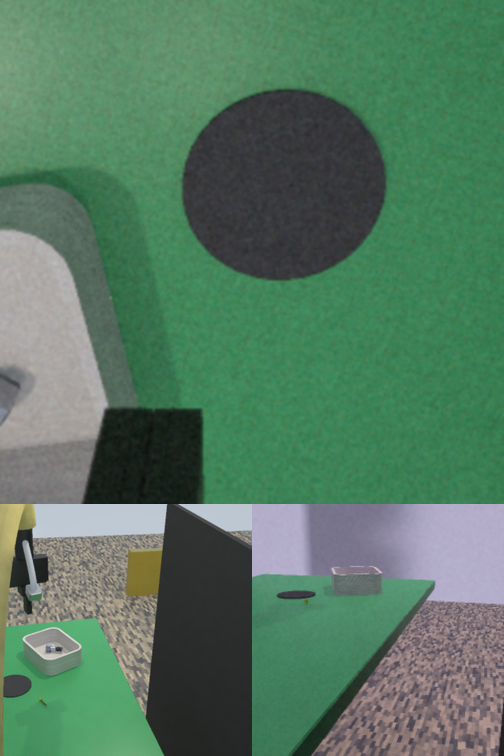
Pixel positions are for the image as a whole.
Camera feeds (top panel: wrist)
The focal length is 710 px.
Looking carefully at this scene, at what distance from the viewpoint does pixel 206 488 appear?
45.3cm

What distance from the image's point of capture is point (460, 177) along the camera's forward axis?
1.195ft

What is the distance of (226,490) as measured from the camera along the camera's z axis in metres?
0.455

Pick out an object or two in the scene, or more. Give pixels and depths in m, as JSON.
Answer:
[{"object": "coaster", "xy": [283, 186], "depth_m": 0.358}]

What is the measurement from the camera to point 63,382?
0.408 meters

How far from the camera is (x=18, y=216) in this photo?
318mm

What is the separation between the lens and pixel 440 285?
0.393 metres

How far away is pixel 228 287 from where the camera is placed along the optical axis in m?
0.388

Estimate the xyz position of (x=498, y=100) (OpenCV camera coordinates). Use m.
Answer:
(0.118, -0.073, 0.347)

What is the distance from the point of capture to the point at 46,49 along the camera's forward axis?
0.325m
